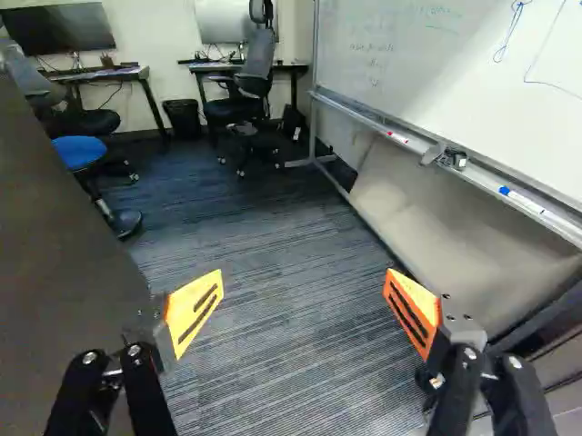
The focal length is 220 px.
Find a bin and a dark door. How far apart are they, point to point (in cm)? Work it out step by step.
Bin: at (182, 118), depth ~ 248.4 cm
Dark door: at (65, 236), depth ~ 58.5 cm
Difference across the image ~ 144.9 cm
Depth difference = 248.4 - 58.5 = 189.9 cm
Distance = sqrt(difference across the image**2 + depth difference**2) = sqrt(144.9**2 + 189.9**2) = 238.9 cm
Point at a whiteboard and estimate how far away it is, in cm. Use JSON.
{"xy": [455, 72], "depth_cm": 70.5}
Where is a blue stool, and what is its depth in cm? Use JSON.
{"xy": [80, 153], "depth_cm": 105.7}
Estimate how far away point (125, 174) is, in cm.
196.2
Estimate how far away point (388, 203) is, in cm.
133.4
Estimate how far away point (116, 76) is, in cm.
183.2
